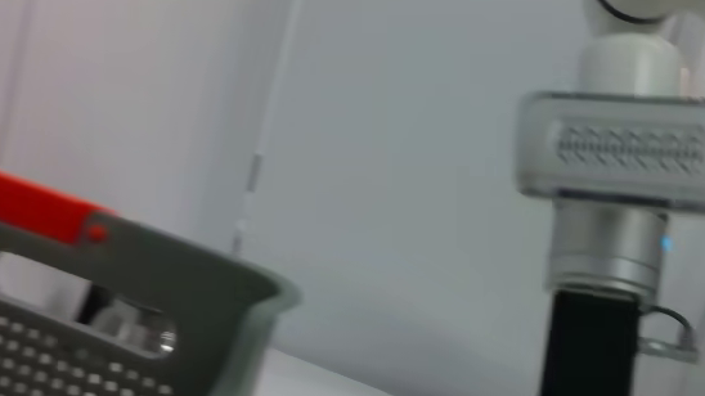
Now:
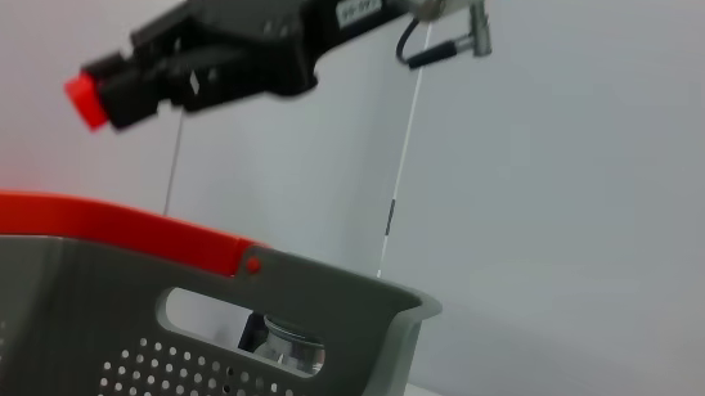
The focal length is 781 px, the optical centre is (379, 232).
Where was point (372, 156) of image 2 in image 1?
[237, 106]
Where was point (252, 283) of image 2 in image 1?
[95, 253]
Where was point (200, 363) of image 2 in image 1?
[31, 335]
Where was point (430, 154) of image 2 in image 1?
[298, 108]
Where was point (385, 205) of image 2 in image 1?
[248, 157]
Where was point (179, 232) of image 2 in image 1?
[12, 190]
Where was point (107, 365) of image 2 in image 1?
out of view
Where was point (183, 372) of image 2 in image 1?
[12, 344]
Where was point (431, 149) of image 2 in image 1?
[300, 103]
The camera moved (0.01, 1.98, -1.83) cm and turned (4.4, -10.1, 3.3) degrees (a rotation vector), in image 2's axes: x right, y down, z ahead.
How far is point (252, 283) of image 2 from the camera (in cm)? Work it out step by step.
In image 1: (95, 253)
Lens distortion: small
Without the rotation = (95, 253) rotated by (-4.4, 10.1, -3.3) degrees = (245, 323)
Shift in y = 323 - 283 = 40 px
Pixels from centre = 323 - 232 = 91 px
Depth = (focal length * move down - pixels from centre * move ahead) / shift = (781 * 1.98 - 91 * (-1.83)) / 40 = (1546.38 - (-166.53)) / 40 = 1712.91 / 40 = 42.8 cm
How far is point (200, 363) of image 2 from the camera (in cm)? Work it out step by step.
In image 1: (31, 335)
Lens distortion: small
Without the rotation = (31, 335) rotated by (-4.4, 10.1, -3.3) degrees = (190, 404)
Shift in y = 404 - 363 = 41 px
Pixels from centre = 404 - 232 = 172 px
Depth = (focal length * move down - pixels from centre * move ahead) / shift = (781 * 1.98 - 172 * (-1.83)) / 41 = (1546.38 - (-314.76)) / 41 = 1861.14 / 41 = 45.4 cm
